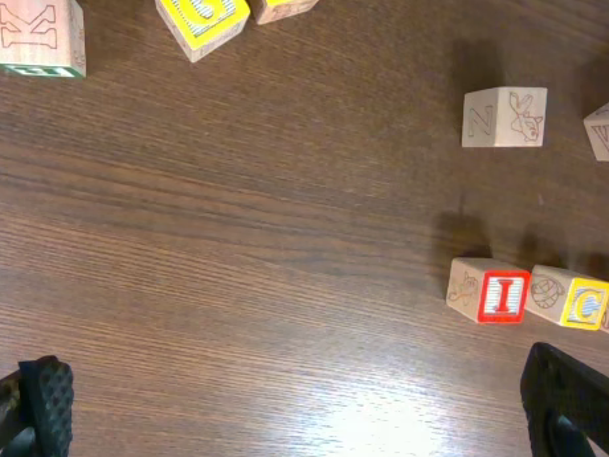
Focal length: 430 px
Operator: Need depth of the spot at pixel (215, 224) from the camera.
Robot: ~22.5cm
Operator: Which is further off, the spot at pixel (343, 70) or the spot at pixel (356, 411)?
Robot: The spot at pixel (356, 411)
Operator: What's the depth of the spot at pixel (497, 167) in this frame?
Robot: ~26.3cm
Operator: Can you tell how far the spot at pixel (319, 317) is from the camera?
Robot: ~25.0cm
